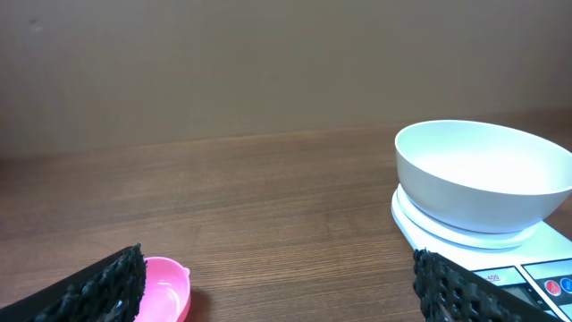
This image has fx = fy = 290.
(1) Between the white scale at <521, 259> and the white bowl at <485, 173>, which lies closer to the gripper fingers?
Solution: The white scale — that one's closer.
(2) Need to know: does aligning with the pink scoop at <165, 300> require a leftward move of the jaws?
Solution: yes
(3) how far ahead of the gripper tips is the pink scoop at <165, 300> along its axis
Solution: 11.6 centimeters along the approach axis.
